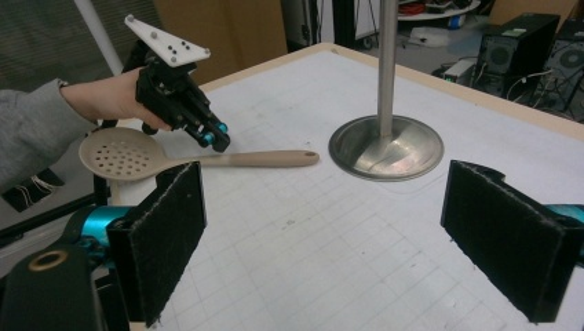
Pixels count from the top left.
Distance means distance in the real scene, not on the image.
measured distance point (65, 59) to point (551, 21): 328.9 cm
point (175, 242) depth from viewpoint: 7.7 cm
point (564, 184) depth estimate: 30.8 cm
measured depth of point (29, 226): 138.6 cm
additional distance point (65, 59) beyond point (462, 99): 199.2 cm
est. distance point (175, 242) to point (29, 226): 179.0 cm
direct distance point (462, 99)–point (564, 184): 19.7 cm
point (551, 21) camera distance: 143.7 cm
